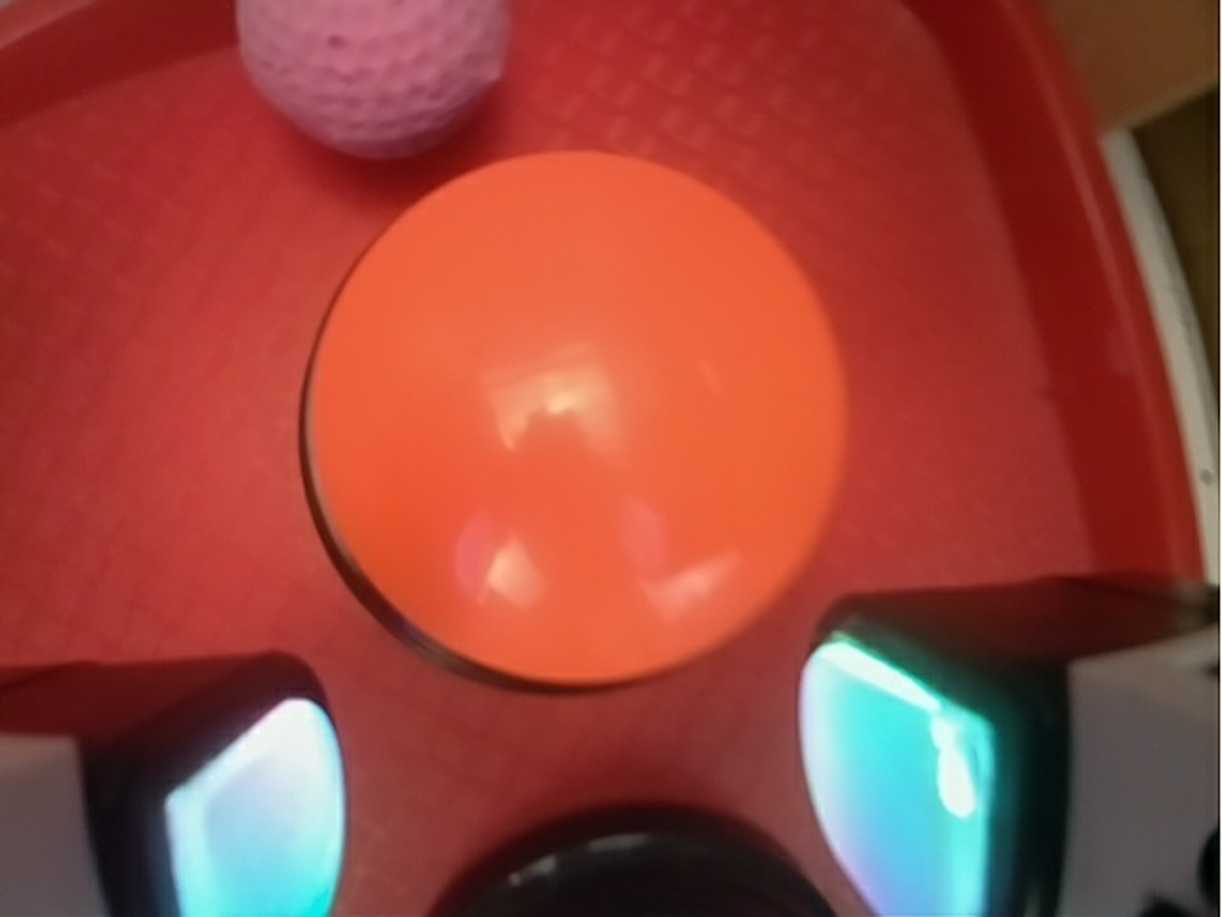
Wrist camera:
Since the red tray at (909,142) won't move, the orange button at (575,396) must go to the right in the image to meet it.
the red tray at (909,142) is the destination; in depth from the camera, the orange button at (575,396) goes farther
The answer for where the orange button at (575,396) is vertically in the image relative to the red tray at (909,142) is down.
